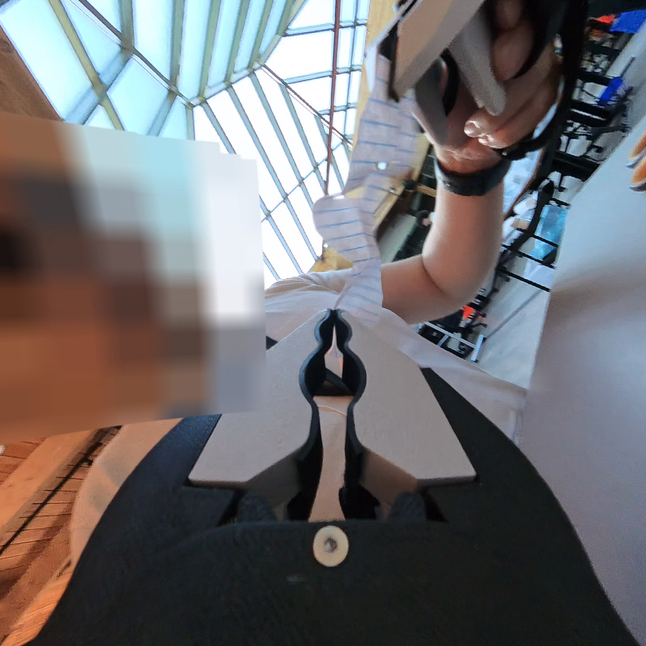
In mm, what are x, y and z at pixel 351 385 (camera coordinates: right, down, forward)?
(11, 23, 110)

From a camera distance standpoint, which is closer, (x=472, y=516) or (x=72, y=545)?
(x=472, y=516)

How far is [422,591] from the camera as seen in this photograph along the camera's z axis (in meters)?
0.042

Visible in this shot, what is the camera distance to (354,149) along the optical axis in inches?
4.80

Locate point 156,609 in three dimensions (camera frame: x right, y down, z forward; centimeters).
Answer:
(-2.4, 4.1, 4.3)

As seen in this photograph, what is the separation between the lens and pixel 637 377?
0.488 feet

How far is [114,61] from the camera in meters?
3.647

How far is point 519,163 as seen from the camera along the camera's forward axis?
106.01 inches

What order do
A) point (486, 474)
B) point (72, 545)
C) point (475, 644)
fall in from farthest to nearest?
point (72, 545)
point (486, 474)
point (475, 644)

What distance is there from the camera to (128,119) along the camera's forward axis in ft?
13.220

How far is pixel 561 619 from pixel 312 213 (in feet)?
0.426

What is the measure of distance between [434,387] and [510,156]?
8.33 inches

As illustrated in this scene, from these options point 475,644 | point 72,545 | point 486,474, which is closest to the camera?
point 475,644

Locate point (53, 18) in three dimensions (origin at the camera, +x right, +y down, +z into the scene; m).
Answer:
(-2.357, -2.665, 2.914)

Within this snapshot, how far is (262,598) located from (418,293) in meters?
0.398

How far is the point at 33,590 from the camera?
3068 millimetres

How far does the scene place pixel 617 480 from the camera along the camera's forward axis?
5.12 inches

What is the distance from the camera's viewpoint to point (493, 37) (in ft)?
0.467

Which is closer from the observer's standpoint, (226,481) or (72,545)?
(226,481)

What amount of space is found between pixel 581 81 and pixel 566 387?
6232mm

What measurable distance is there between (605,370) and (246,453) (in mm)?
215

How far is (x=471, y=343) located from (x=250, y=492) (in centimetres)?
483.2

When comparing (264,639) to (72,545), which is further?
(72,545)
